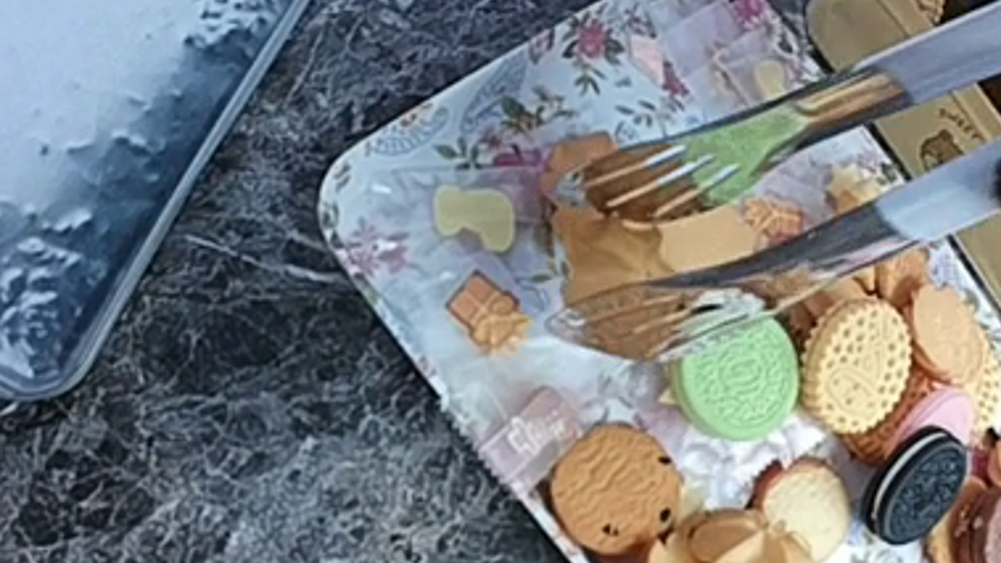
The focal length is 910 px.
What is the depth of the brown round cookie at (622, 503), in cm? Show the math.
True span ~ 3.7 cm
Edge pixels: (581, 440), (648, 541)
Span in the image = sqrt((648 - 581)**2 + (541 - 440)**2) = 121 px
Distance from the camera = focal length * true span / span in the image = 910 * 3.7 / 121 = 27.8 cm
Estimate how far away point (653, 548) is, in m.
0.256
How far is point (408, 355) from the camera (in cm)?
27.7
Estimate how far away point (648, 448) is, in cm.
27.6
